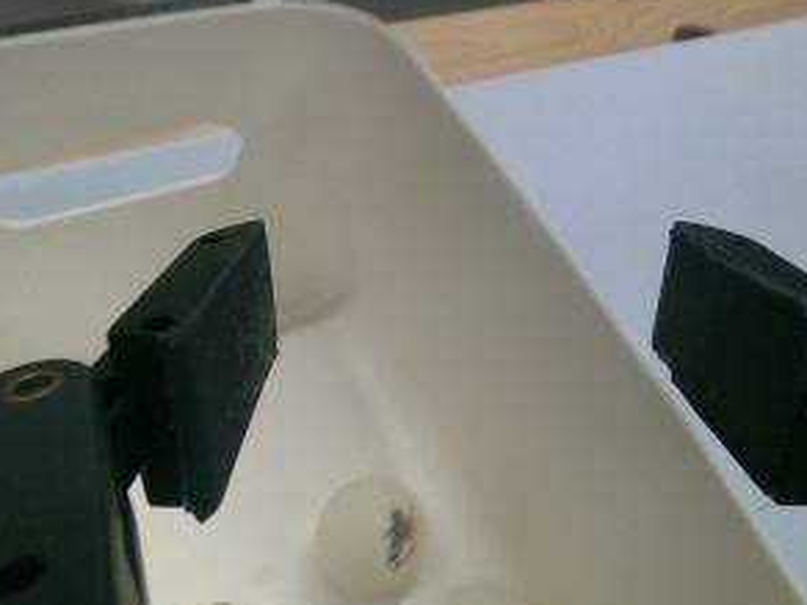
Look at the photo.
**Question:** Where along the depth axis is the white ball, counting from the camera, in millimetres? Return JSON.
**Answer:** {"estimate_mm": 233}

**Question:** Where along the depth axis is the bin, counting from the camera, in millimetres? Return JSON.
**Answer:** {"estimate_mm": 178}

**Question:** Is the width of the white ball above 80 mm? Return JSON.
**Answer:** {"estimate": false}

